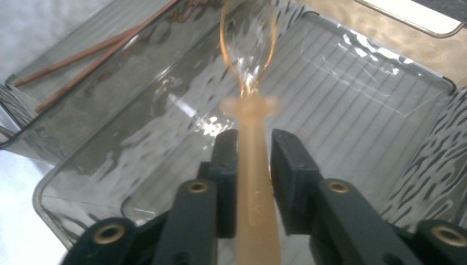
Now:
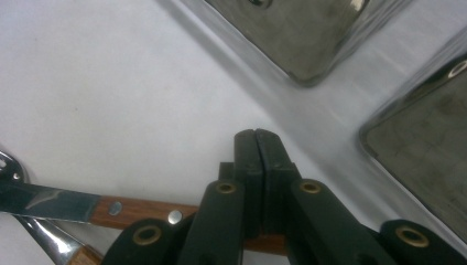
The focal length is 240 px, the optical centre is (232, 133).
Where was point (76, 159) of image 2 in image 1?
out of view
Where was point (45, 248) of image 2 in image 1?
out of view
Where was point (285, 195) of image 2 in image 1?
on the gripper
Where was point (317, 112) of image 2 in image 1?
out of view
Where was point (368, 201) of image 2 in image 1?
out of view
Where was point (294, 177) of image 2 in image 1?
on the gripper
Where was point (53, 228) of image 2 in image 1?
out of view
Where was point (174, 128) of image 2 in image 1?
out of view
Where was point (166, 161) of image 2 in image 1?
out of view
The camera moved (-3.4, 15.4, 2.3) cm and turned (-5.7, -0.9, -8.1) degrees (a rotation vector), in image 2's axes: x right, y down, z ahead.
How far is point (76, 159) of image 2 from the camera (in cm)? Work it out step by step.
Same point in image 1: out of view, so can't triangulate
Estimated depth: about 12.5 cm
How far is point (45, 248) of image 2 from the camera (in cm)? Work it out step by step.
Same point in image 1: out of view, so can't triangulate
Estimated depth: about 10.6 cm
